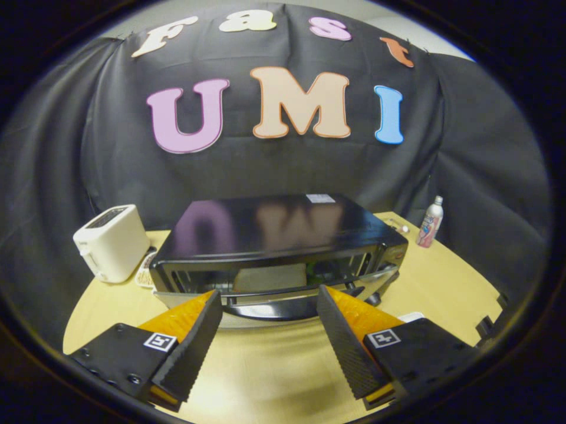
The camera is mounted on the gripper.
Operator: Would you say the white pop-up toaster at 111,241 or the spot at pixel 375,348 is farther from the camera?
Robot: The white pop-up toaster at 111,241
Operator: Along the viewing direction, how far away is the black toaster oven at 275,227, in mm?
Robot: Around 254mm
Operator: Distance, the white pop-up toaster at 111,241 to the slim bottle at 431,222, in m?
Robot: Around 0.888m
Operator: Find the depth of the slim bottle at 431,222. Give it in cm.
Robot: Around 48.3cm
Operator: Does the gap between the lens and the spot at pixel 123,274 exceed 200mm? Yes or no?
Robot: Yes
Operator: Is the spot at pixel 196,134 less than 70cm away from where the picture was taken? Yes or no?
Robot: Yes
